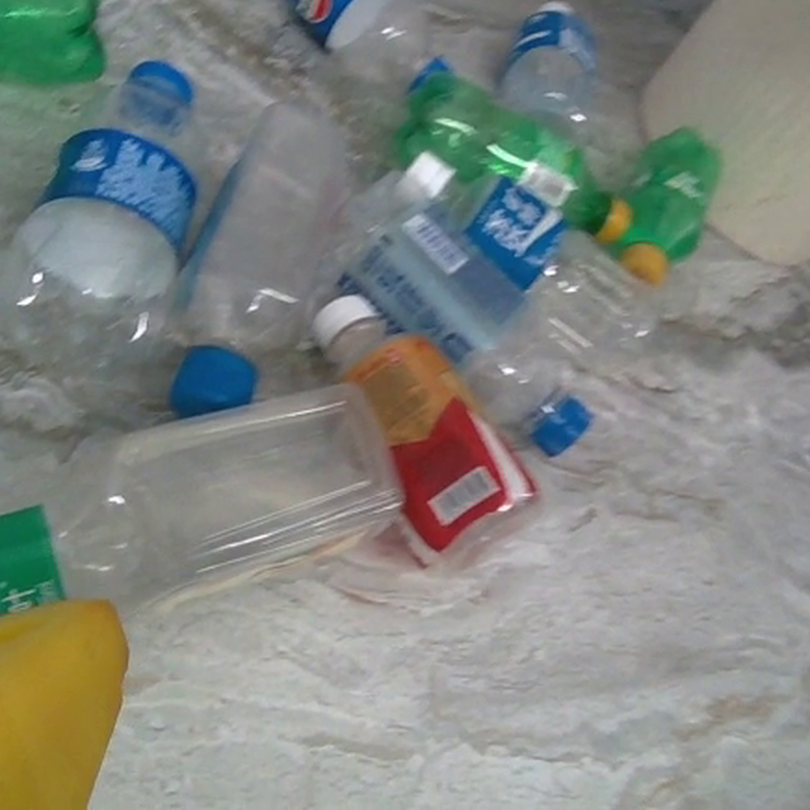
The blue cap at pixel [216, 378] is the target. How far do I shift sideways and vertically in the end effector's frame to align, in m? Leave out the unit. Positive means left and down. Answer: (0.103, 0.053)
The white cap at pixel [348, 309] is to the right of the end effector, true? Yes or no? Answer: No.
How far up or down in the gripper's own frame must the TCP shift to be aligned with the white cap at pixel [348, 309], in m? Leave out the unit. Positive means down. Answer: 0.052
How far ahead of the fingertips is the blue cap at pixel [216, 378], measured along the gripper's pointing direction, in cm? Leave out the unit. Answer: 18.0
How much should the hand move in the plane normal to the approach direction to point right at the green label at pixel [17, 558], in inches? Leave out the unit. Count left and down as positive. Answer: (5.5, 3.0)
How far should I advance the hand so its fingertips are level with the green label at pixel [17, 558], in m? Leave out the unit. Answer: 0.101
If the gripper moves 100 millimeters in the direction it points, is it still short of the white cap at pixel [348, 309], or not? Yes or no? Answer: Yes.
